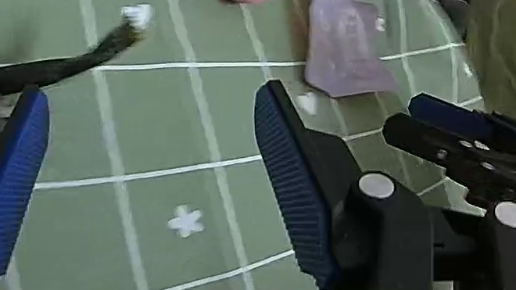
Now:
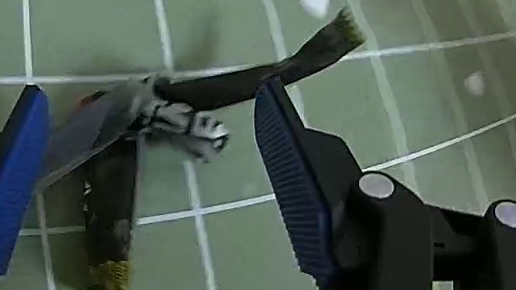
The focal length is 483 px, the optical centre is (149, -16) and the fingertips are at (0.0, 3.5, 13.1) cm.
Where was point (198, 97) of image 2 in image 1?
[2, 82]
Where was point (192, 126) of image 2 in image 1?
out of view
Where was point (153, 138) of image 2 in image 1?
out of view
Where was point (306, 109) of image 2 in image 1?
[117, 107]
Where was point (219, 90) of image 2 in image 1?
[16, 77]
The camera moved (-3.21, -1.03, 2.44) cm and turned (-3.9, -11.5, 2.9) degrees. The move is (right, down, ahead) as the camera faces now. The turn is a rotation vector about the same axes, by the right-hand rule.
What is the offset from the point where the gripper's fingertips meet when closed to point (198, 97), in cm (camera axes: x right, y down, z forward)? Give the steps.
Same point in image 1: (2, 82)
Lens distortion: too large to triangulate
Estimated depth ≈ 14.7 cm
Right of the camera = (x − centre x) × depth / focal length = (198 − 149) × 14.7 / 483 = 1.5 cm
Down from the camera = (y − centre y) × depth / focal length = (97 − (-16)) × 14.7 / 483 = 3.4 cm
From the fingertips = (right, down, depth) − fingertips = (1.5, 3.4, 14.7) − (0.0, 3.5, 13.1) = (1.5, -0.1, 1.6) cm
Would closing now pinch that exact spot? no
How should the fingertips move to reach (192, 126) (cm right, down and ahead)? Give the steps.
Same point in image 1: out of view, so can't triangulate
Estimated depth ≈ 13.7 cm
Right of the camera ≈ 1.3 cm
Down from the camera ≈ 4.2 cm
From the fingertips = (right, down, depth) − fingertips = (1.3, 4.2, 13.7) − (0.0, 3.5, 13.1) = (1.3, 0.7, 0.6) cm
Would closing now pinch that exact spot? yes
